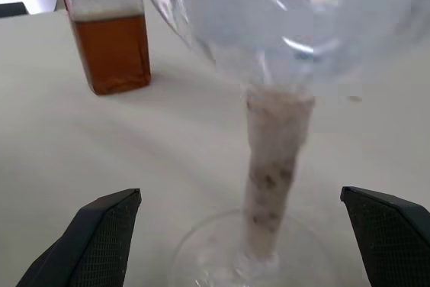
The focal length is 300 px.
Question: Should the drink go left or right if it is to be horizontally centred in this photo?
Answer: Right.

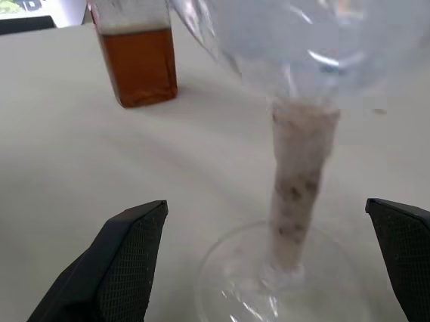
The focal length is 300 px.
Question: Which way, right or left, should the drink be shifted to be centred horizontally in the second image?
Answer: Right.

